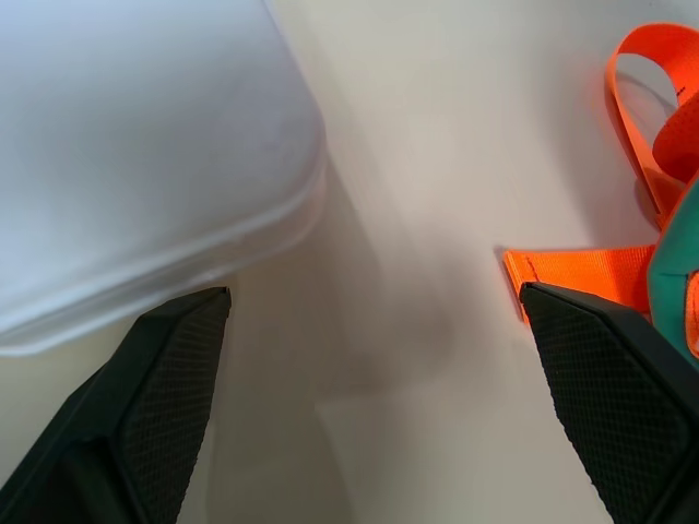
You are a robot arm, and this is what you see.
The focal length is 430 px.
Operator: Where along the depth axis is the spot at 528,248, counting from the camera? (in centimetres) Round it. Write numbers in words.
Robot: Fourteen centimetres
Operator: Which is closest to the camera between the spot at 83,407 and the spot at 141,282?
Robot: The spot at 83,407
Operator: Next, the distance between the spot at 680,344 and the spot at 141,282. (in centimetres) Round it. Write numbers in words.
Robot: Fourteen centimetres
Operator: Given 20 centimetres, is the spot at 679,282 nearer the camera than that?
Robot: Yes
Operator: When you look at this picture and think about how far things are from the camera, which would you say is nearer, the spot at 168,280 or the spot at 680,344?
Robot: The spot at 168,280
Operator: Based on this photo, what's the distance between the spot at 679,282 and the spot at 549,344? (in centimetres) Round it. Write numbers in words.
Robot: Six centimetres
